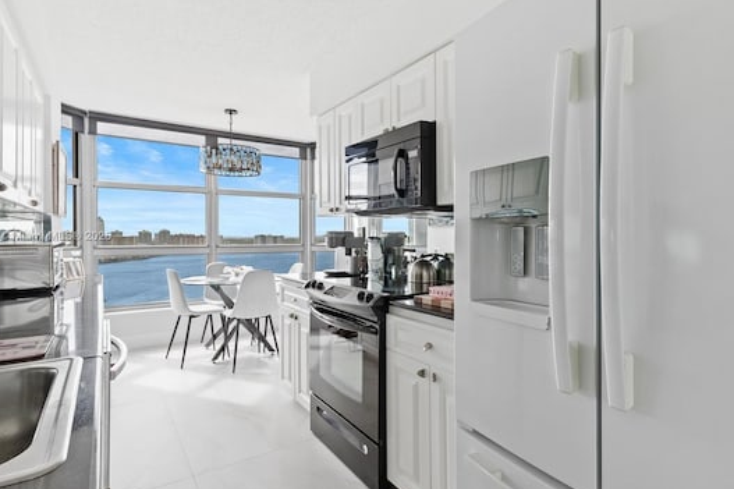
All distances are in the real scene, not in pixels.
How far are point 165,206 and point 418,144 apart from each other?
13.6 feet

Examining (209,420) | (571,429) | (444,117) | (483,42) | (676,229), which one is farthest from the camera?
(209,420)

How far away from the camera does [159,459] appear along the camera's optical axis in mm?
2479

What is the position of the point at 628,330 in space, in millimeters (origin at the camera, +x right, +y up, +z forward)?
(545, -179, 869)

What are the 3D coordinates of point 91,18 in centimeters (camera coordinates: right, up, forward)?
(-172, 142, 268)

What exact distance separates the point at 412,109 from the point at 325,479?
2.03 meters

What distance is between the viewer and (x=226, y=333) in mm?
4410

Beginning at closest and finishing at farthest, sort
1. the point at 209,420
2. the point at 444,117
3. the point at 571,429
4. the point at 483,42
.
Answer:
the point at 571,429
the point at 483,42
the point at 444,117
the point at 209,420

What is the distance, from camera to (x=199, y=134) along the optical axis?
541 cm

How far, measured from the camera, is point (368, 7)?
2.54 m

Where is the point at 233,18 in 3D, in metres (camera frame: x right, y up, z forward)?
(-0.84, 1.42, 2.67)

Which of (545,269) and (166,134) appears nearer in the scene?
(545,269)

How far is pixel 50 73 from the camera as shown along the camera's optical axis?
310 centimetres

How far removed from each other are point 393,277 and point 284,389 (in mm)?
1518

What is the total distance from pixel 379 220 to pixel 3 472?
9.59 ft

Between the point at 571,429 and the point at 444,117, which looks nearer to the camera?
the point at 571,429

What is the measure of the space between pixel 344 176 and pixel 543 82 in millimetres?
2071

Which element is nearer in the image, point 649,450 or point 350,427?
point 649,450

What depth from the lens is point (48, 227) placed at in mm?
3742

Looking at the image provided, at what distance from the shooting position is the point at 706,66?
0.76 meters

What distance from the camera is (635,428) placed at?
0.88 m

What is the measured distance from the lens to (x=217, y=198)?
220 inches

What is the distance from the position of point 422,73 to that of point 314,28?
3.26ft
